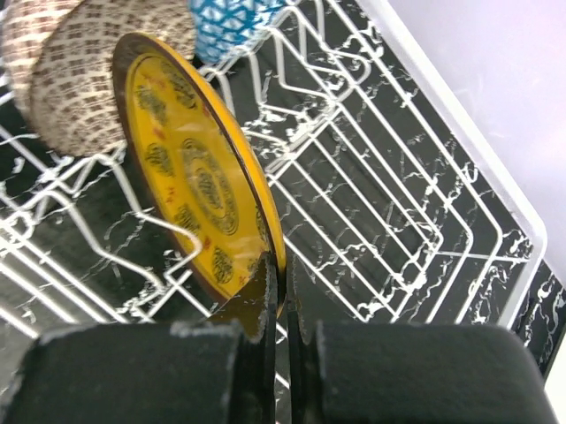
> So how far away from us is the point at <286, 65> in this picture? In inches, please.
Roughly 13.9in.
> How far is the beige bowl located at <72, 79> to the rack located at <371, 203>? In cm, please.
Roughly 29.2cm.
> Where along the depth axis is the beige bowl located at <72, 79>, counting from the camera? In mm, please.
Roughly 226mm.
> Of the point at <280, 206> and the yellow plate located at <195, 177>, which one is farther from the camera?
The point at <280, 206>.
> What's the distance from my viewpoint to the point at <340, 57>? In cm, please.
Roughly 38.3cm.
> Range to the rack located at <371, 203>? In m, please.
Roughly 0.382m.
